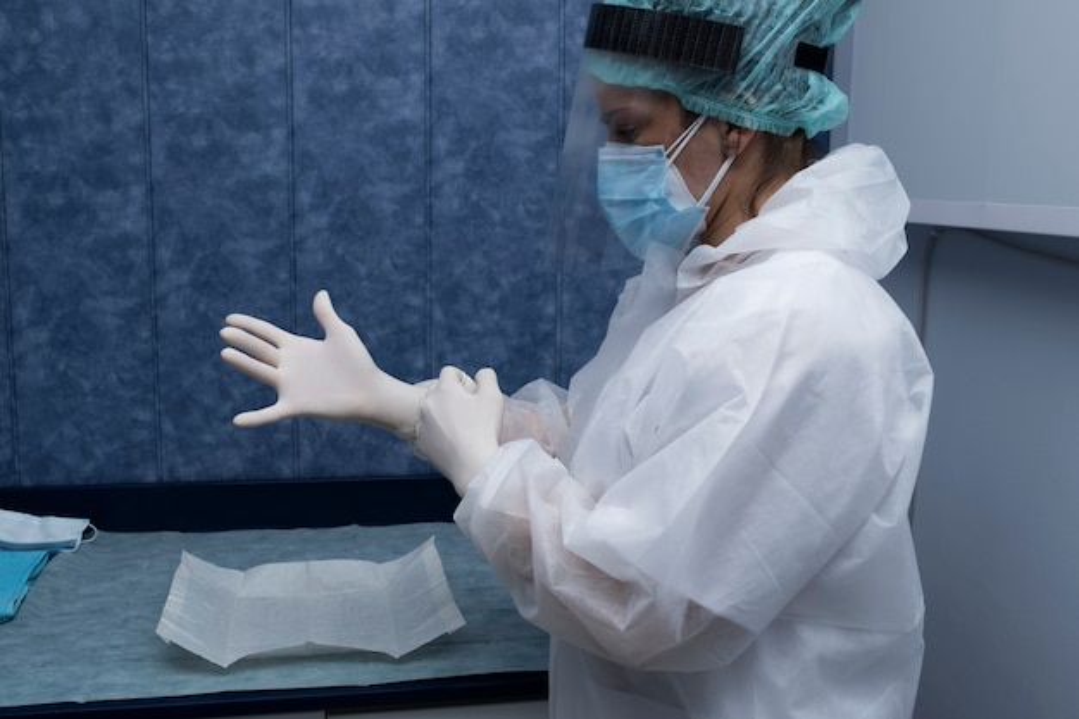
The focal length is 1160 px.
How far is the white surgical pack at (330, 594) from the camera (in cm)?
148.8
